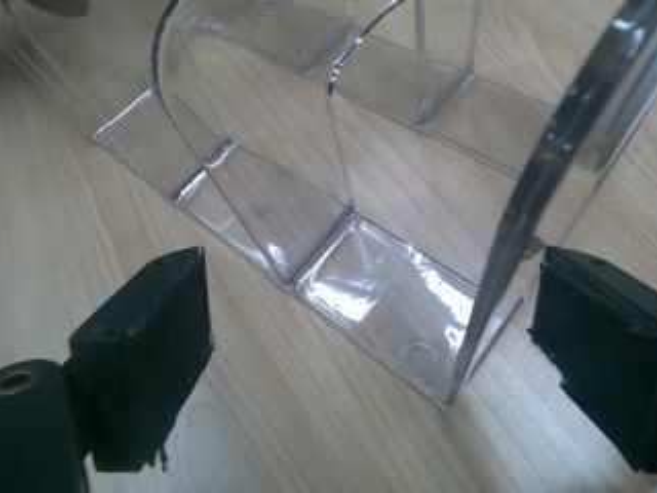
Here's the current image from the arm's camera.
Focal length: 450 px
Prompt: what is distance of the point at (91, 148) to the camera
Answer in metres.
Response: 0.258

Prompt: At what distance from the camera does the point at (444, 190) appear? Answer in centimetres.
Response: 20.1

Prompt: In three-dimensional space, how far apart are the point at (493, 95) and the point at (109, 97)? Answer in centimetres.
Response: 22.5

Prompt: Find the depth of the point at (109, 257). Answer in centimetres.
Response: 22.0

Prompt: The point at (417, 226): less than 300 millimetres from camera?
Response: Yes.

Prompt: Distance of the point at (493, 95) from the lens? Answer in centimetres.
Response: 21.9

